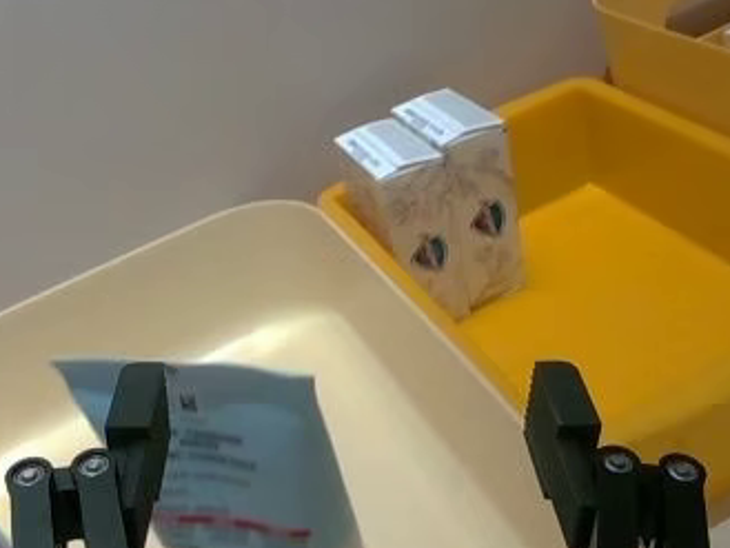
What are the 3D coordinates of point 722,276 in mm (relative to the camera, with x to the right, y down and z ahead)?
(179, 1, 448)

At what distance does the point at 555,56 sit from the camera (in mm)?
522

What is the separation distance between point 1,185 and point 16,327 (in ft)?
0.26

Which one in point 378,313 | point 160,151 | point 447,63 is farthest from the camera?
point 447,63

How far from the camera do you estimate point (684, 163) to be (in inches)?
17.65

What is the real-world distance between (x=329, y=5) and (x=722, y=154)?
20.8 cm

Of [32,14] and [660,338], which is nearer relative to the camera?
[32,14]

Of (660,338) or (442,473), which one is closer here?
(442,473)

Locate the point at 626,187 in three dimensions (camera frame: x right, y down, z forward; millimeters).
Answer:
(151, -51, 511)

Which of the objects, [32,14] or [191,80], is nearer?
[32,14]

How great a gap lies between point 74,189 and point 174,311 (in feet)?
0.29

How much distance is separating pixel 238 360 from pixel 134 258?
0.08 m

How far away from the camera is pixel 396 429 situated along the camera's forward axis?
422mm

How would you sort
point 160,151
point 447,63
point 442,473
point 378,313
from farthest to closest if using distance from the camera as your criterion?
point 447,63 → point 160,151 → point 378,313 → point 442,473

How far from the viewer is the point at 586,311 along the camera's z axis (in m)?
0.46

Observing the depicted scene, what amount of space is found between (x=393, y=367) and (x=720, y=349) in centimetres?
15.1

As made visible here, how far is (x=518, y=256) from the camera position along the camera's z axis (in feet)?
1.53

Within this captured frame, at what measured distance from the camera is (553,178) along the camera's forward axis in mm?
532

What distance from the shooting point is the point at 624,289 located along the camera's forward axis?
461 millimetres

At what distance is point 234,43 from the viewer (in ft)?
1.45

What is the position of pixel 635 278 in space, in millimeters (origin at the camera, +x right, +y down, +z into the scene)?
(141, 2, 466)

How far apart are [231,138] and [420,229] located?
0.379 ft

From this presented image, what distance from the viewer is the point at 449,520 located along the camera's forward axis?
37.4 centimetres
